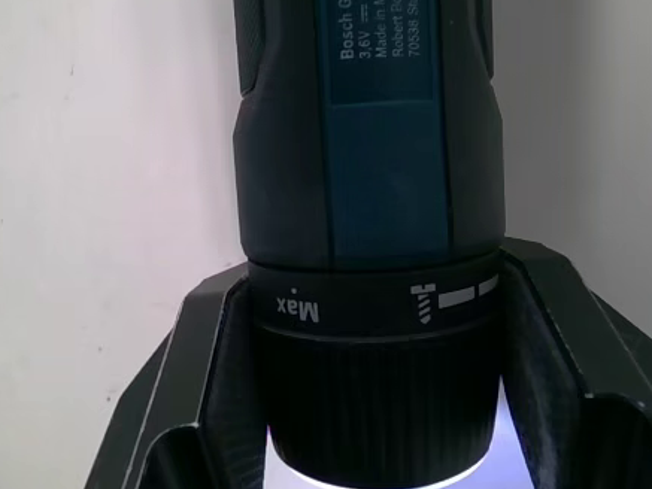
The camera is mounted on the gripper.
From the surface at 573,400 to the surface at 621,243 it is 5.2 centimetres.
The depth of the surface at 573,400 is 6.4 centimetres.
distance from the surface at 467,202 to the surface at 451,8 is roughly 2.4 centimetres
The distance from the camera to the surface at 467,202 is 7.4 centimetres.
